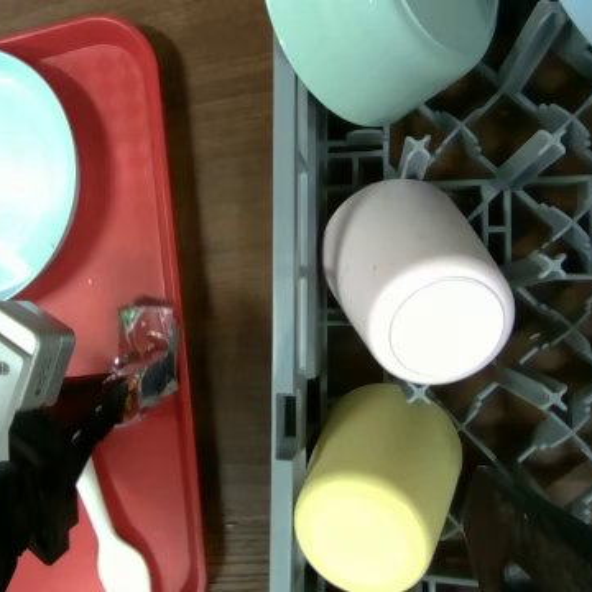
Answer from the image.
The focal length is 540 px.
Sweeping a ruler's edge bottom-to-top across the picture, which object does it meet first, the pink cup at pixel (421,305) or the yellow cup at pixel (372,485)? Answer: the yellow cup
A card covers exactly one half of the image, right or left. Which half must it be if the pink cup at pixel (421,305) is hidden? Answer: right
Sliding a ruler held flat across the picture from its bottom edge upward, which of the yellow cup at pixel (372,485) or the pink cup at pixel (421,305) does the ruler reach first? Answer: the yellow cup
